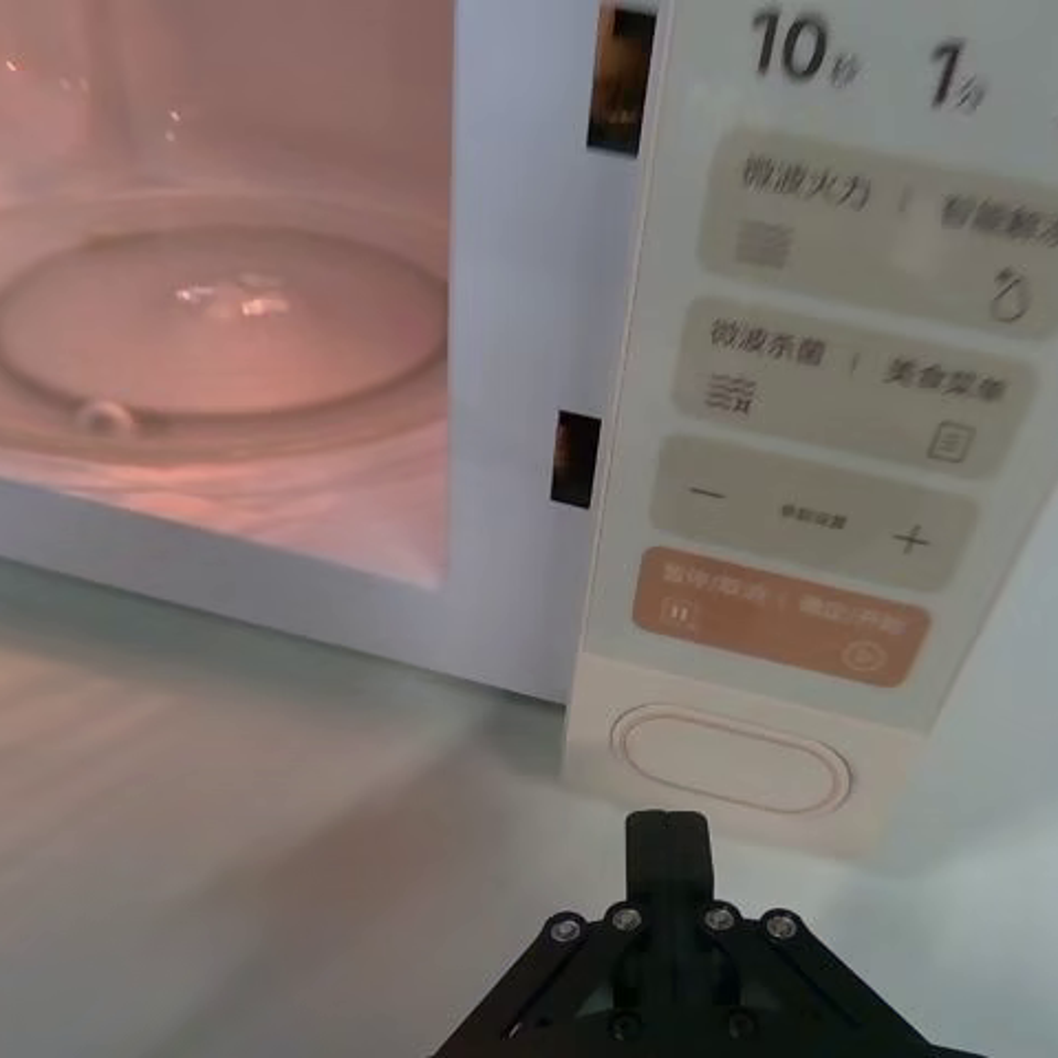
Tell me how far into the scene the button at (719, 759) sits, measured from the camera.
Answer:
About 8.2 inches.
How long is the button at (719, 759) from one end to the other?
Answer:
Maybe 2.3 inches.
